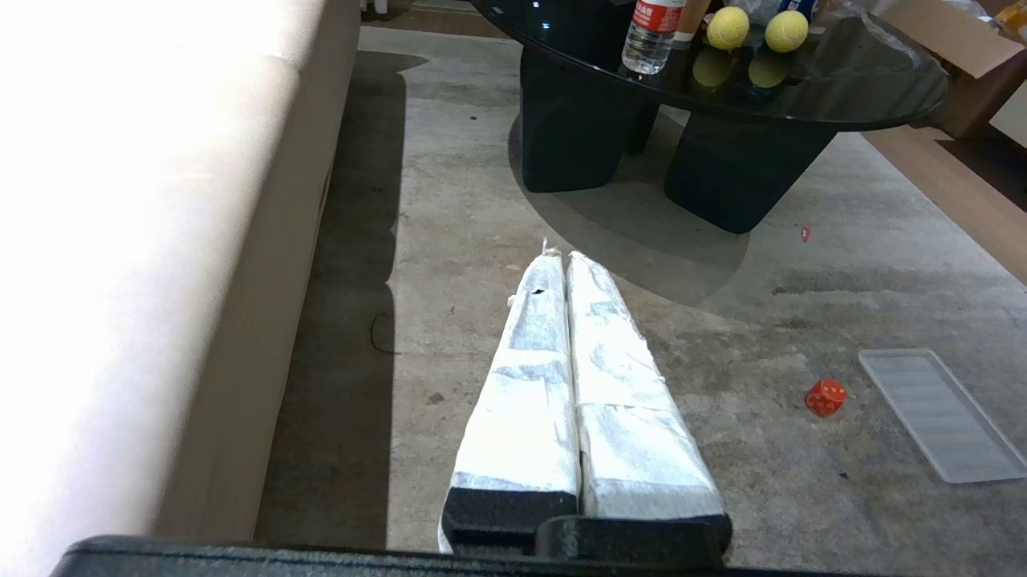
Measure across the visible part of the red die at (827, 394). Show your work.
Real size ≈ 6.8 cm
Opposite edges: (811, 411), (840, 383)
Apparent size = √((840 - 811)² + (411 - 383)²) = 40 px
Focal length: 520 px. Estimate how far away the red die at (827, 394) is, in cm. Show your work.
Distance = focal length · real size / apparent size = 520 · 6.8 / 40 = 88.4 cm
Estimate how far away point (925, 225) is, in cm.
140.3
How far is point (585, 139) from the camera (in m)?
1.149
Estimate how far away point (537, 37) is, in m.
0.792
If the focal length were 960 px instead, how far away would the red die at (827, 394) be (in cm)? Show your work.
Distance = focal length · real size / apparent size = 960 · 6.8 / 40 = 163.2 cm
